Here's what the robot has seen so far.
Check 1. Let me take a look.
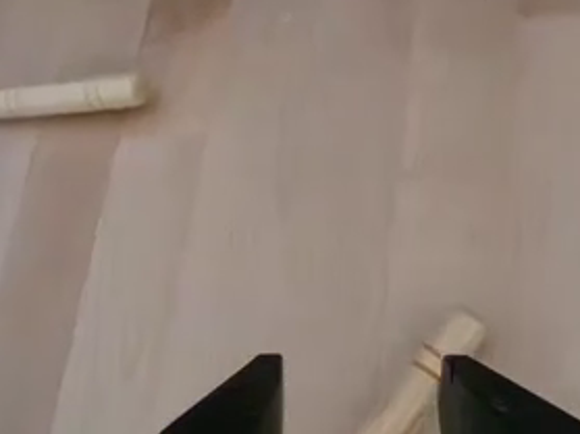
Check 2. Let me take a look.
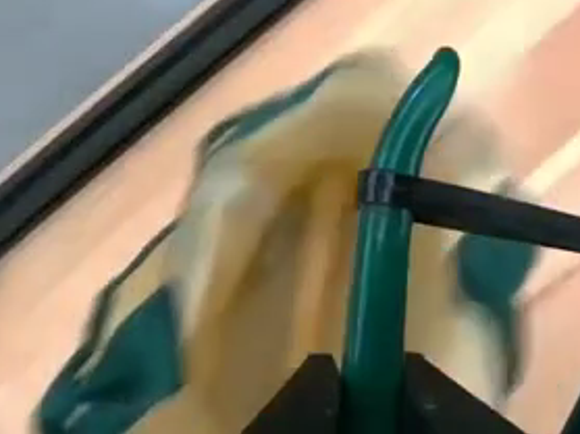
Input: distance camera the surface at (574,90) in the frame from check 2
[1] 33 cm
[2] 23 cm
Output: [1] 33 cm
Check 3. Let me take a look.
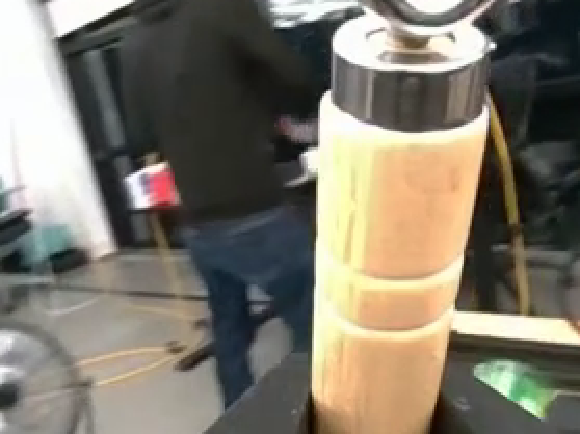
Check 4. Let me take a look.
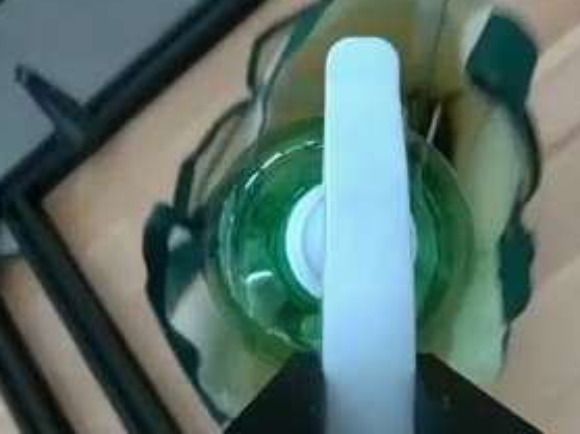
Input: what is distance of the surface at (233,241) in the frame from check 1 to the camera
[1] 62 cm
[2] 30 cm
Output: [2] 30 cm
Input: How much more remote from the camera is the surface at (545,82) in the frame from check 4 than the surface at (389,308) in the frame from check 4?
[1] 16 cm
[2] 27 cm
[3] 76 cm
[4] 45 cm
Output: [2] 27 cm
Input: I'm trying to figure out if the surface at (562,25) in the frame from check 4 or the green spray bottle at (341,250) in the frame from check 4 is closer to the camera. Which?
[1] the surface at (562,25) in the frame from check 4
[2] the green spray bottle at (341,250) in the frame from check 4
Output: [2] the green spray bottle at (341,250) in the frame from check 4
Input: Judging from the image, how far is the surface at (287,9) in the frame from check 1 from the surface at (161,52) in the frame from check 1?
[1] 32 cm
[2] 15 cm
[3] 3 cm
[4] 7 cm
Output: [4] 7 cm
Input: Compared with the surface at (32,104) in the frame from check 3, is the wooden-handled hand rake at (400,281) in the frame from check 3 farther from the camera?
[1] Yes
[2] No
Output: [2] No
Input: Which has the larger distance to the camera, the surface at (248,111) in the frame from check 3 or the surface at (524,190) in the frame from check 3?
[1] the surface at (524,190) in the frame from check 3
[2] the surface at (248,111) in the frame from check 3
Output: [1] the surface at (524,190) in the frame from check 3
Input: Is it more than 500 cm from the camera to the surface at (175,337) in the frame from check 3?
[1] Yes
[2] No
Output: [2] No
